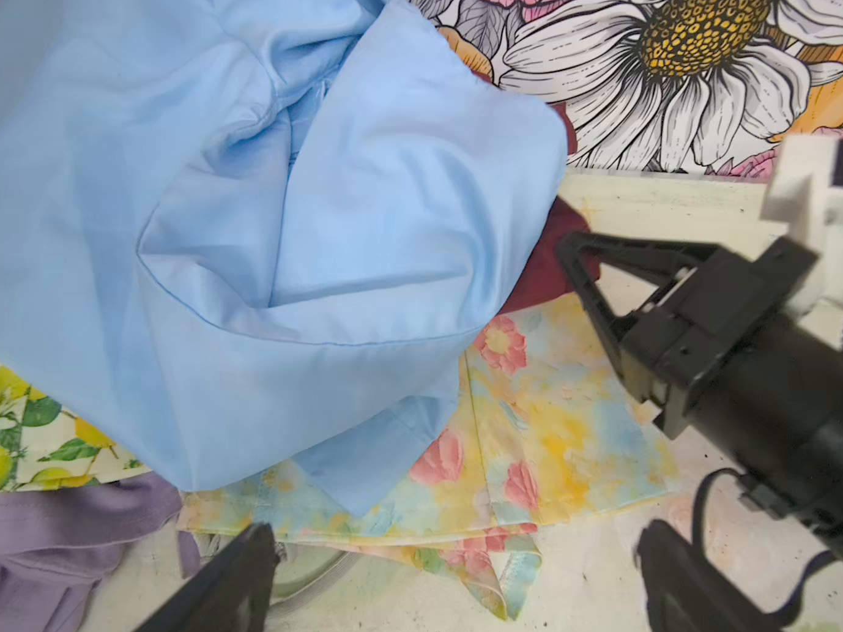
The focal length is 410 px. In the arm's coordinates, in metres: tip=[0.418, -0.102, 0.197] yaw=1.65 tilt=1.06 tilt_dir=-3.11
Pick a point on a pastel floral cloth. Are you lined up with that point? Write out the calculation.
Pastel floral cloth: at (554, 429)
Where the gripper would land, going straight down: (428, 588)
Error right in the image ≈ 0.085 m
Error up in the image ≈ 0.090 m
Image right, in the arm's axes = (cos(yaw), sin(yaw)) = (cos(1.65), sin(1.65)) = (-0.079, 0.997)
Image up, in the arm's axes = (-sin(yaw), cos(yaw)) = (-0.997, -0.079)
Move = error right × image right + error up × image up = 0.085 × (-0.079, 0.997) + 0.090 × (-0.997, -0.079) = (-0.096, 0.078) m
Target = tip + move = (0.418, -0.102) + (-0.096, 0.078) = (0.322, -0.024) m
Distance to move = √((-0.096)² + 0.078²) = 0.124 m
Lined up (within 0.02 m)? 0.124 ≥ 0.02, so no
